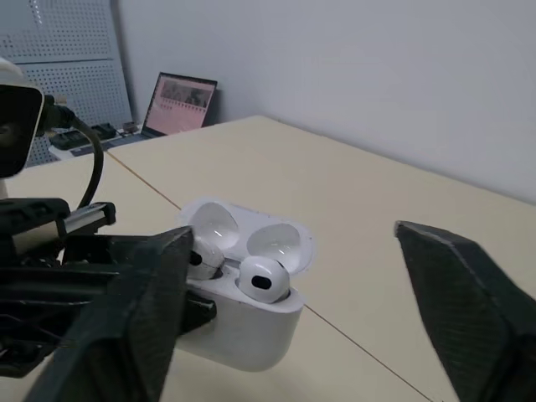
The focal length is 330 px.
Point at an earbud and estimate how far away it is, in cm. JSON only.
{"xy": [263, 280], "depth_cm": 10.2}
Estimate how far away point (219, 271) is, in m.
0.111
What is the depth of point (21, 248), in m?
0.112
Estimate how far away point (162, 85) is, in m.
1.171
